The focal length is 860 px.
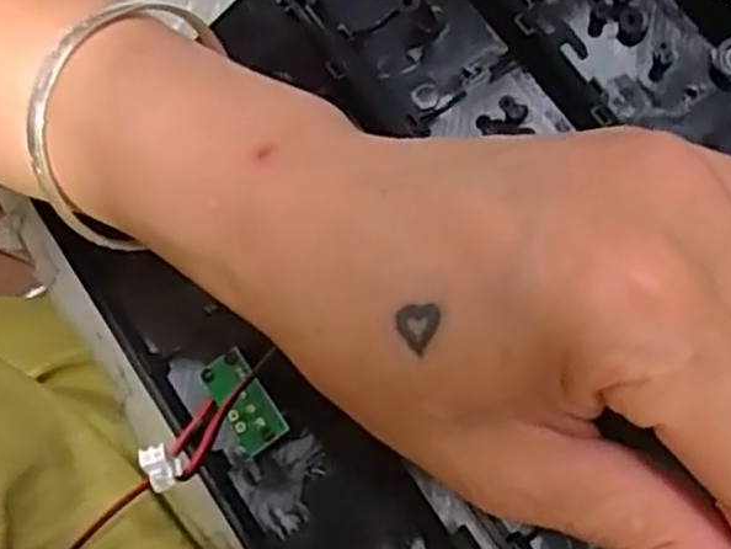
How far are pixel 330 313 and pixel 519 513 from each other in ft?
0.164

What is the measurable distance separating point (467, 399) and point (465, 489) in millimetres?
25

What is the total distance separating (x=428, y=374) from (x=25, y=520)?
0.455 ft

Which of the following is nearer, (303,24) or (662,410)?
(662,410)

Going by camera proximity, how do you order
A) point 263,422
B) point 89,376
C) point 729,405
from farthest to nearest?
point 89,376, point 263,422, point 729,405

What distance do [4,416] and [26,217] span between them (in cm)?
8.2

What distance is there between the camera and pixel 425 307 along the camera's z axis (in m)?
0.138

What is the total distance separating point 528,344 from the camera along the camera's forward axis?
0.127 m

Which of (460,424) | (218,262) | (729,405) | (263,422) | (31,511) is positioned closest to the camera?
(729,405)

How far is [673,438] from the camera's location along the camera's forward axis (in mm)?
128

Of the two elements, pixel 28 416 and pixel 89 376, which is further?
pixel 89 376

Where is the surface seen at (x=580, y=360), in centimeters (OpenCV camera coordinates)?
(3.1, 1.2, 12.4)

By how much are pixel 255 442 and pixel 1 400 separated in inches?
2.84

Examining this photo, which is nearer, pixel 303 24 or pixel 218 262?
pixel 218 262

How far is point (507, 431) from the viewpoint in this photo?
0.144 m

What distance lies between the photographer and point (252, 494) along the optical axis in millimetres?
271

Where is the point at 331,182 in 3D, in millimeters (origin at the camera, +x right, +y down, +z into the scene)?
(-6, -17, 158)

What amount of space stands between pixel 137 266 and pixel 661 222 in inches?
7.85

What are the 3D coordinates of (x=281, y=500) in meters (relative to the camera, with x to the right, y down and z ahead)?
(-0.026, 0.071, 0.270)

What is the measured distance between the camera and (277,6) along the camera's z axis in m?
0.274

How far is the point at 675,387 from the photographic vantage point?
0.122 metres

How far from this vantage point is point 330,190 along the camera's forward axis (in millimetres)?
157

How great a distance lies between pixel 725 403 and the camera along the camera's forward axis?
12.3 centimetres
